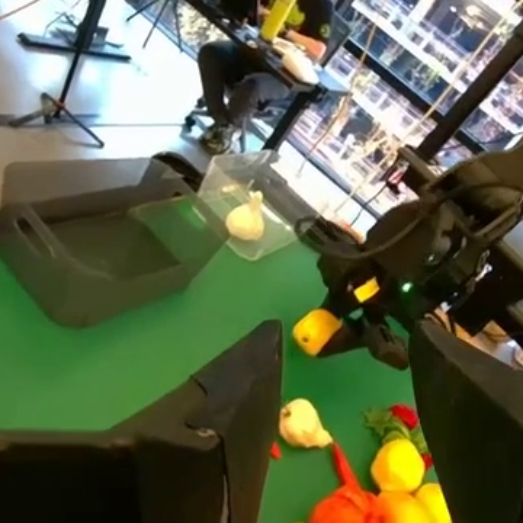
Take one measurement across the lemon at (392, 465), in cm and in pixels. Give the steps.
Physical span ≈ 5.3 cm
Edges: (371, 465), (423, 465)
Span in pixels = 423 - 371 = 52 px
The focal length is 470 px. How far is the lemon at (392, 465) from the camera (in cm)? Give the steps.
Distance from the camera = focal length · physical span / span in pixels = 470 · 5.3 / 52 = 47.9 cm
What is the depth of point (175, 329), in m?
0.483
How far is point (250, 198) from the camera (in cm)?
64.8
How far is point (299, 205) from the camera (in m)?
0.813
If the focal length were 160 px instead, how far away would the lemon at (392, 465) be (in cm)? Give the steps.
Distance from the camera = focal length · physical span / span in pixels = 160 · 5.3 / 52 = 16.3 cm
